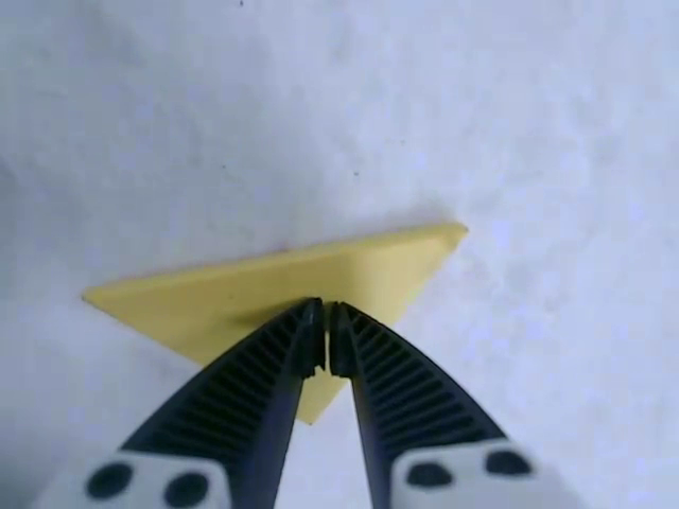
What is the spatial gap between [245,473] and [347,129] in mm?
79

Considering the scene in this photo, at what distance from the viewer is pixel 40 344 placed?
0.127 metres

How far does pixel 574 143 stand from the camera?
124mm

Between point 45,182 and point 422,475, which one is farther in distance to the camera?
point 45,182

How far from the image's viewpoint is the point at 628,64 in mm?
119

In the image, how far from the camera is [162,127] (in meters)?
0.115

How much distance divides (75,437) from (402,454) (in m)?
0.104

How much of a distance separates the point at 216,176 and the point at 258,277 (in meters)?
0.028

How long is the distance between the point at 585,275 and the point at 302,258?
0.079 m

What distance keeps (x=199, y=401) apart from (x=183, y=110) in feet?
0.220

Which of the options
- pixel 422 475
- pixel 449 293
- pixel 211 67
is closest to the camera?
pixel 422 475

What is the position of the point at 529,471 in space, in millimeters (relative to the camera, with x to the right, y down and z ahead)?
(28, 34, 75)

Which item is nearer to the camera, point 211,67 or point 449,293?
point 211,67

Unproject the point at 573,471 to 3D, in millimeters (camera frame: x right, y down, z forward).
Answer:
(70, 69, 152)

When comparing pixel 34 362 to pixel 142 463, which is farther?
pixel 34 362

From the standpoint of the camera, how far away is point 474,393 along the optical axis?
0.144 metres

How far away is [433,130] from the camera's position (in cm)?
12.0

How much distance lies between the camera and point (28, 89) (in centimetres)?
11.0

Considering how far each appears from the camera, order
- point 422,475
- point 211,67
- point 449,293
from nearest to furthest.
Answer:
point 422,475 < point 211,67 < point 449,293

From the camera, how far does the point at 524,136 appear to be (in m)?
0.122

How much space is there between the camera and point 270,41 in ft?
0.366

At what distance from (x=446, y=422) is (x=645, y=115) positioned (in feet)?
0.313

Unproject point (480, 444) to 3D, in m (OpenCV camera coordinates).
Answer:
(0.021, 0.032, 0.080)
